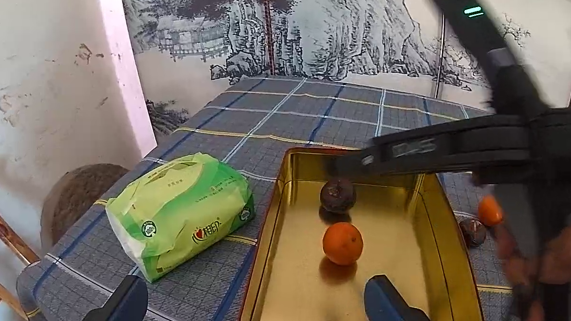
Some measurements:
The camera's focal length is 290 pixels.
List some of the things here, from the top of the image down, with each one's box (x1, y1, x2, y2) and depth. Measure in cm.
1. green tissue pack: [106, 153, 255, 282], 26.0 cm
2. orange fruit: [322, 222, 363, 266], 24.8 cm

